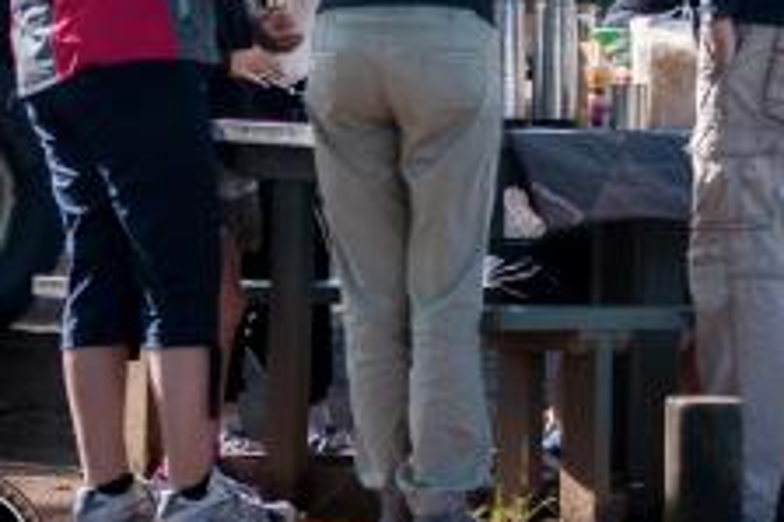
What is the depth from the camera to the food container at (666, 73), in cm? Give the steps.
Opposite edges: (662, 16), (665, 130)
Physical span across the view ≈ 24.9 cm
Apparent span = sqrt((665 - 662)^2 + (130 - 16)^2) = 114 px
Focal length ≈ 7020 px
Depth = focal length * physical span / apparent span = 7020 * 24.9 / 114 = 1533.3 cm
